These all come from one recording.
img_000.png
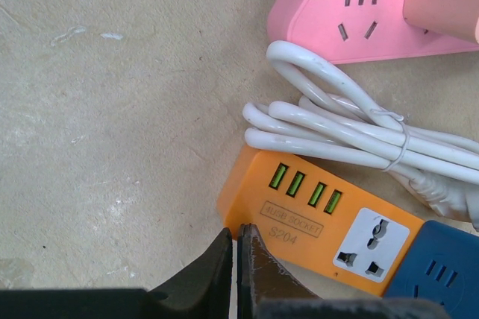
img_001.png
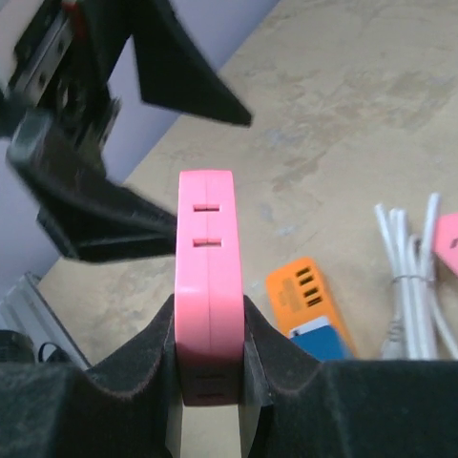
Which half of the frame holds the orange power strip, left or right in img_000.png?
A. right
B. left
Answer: A. right
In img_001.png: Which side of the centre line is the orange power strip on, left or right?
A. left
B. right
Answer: B. right
